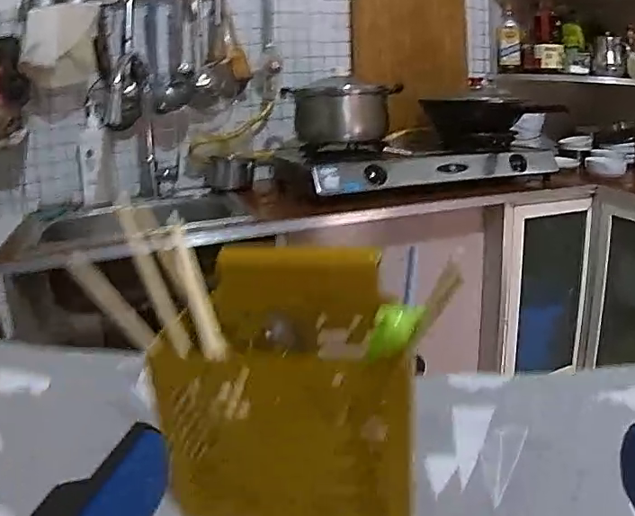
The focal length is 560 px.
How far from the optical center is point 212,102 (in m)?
1.534

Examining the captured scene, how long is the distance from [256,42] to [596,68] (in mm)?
1129

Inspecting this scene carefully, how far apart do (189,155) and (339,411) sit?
4.476ft

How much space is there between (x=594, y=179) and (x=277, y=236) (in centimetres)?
95.6

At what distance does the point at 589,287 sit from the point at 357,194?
0.764 metres

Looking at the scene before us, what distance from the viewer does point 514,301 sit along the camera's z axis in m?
1.420

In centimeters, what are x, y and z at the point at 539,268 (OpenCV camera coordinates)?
(60.4, 2.8, 143.3)

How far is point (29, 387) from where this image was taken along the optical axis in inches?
19.82

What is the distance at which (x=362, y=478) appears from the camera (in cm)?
30.0

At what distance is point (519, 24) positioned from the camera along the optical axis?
5.888ft

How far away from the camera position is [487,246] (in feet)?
4.599

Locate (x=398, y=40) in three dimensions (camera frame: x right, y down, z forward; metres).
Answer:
(0.253, -0.714, 1.709)

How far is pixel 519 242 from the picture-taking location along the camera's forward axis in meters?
1.375

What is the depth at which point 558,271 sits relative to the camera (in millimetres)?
1459

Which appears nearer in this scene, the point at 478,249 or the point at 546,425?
the point at 546,425

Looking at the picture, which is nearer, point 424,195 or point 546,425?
point 546,425

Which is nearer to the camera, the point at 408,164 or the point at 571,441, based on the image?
the point at 571,441

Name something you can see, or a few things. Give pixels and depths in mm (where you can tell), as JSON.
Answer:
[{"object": "green-tipped utensil", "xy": [397, 326], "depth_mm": 261}, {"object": "sink", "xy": [137, 211]}, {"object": "pot", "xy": [344, 112], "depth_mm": 1328}, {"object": "yellow slotted utensil holder", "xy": [291, 434], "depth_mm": 299}]
